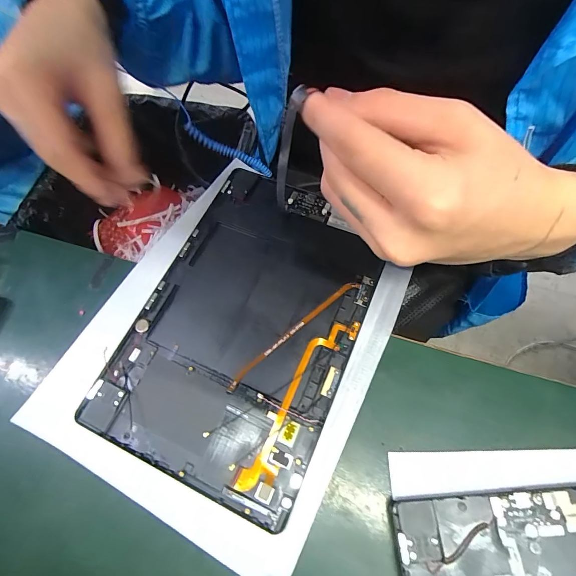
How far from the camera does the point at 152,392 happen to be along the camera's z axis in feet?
0.751

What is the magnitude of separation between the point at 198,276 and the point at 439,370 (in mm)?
195

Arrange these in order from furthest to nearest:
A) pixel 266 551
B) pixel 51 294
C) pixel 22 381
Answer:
pixel 51 294 > pixel 22 381 > pixel 266 551

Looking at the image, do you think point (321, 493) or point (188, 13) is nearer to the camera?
point (321, 493)

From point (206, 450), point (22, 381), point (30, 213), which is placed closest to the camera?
point (206, 450)

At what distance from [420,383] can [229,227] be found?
0.634 ft

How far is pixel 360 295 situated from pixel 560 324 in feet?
3.317

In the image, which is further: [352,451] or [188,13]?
[188,13]

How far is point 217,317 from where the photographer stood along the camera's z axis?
0.249m

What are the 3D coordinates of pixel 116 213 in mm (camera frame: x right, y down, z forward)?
(-326, -142, 627)

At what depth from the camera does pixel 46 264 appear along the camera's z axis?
0.920 ft

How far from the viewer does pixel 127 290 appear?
0.268 m

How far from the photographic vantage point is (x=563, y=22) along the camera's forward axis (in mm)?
156

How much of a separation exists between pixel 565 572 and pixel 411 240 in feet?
0.682

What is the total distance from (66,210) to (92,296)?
0.404m

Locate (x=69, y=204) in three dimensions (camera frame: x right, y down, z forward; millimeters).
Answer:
(-379, -146, 574)

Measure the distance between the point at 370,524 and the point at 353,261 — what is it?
0.576ft

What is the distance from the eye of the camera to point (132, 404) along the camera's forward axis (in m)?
0.225

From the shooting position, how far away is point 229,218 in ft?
0.939

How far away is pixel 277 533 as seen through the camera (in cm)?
19.1

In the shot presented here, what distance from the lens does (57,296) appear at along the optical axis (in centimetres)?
26.8

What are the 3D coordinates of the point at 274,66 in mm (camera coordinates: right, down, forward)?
(-11, -182, 271)

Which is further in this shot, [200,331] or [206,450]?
[200,331]
